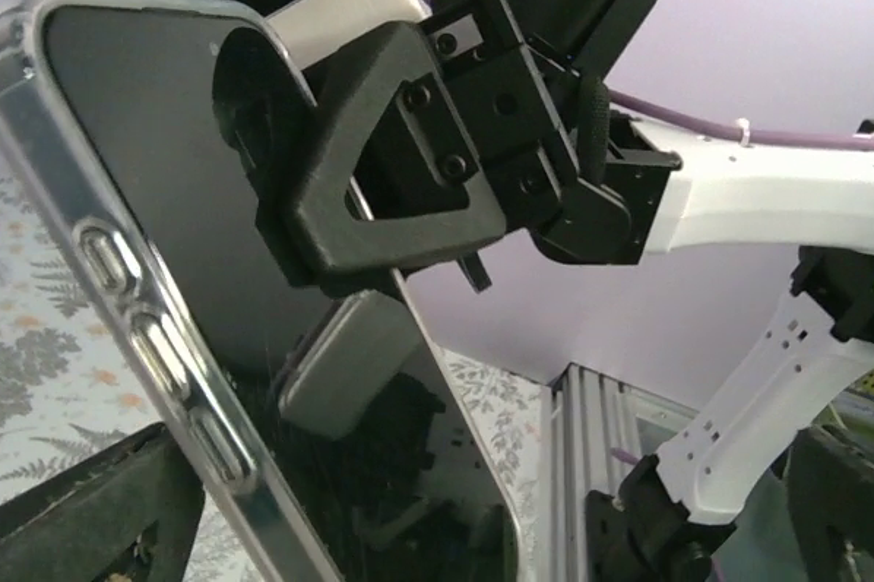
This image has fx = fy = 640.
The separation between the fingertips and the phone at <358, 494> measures 29 mm.
